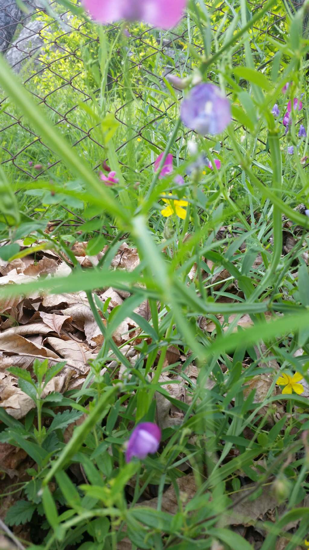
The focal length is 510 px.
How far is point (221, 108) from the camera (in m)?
0.197
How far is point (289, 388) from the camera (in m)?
0.283
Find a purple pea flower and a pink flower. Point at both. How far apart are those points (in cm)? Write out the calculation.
Purple pea flower: at (205, 110), depth ≈ 20.1 cm
Pink flower: at (143, 441), depth ≈ 20.7 cm
Difference in the image plane ≈ 13.5 cm
Depth difference = 20.7 - 20.1 = 0.6 cm
Distance = √(difference in the image plane² + depth difference²) = √(13.5² + 0.6²) = 13.5 cm
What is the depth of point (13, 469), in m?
0.279
